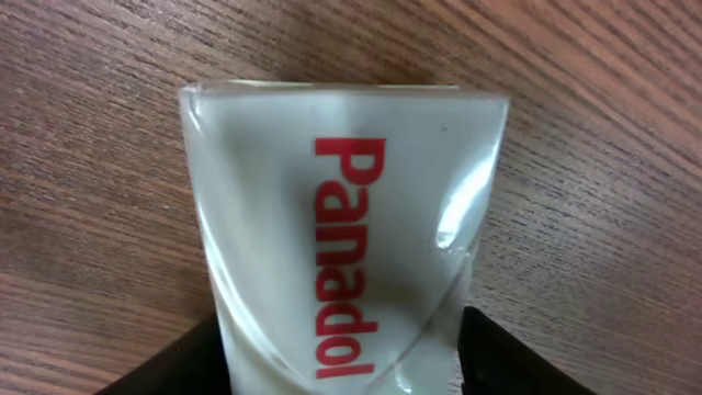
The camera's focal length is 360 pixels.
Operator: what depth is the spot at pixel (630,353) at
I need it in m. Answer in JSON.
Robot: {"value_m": 0.121}
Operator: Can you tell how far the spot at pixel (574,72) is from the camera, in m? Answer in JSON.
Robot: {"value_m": 0.081}
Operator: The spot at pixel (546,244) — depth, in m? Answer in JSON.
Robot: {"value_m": 0.099}
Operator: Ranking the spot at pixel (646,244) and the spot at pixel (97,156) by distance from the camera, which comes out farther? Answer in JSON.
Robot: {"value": "spot at pixel (646,244)"}
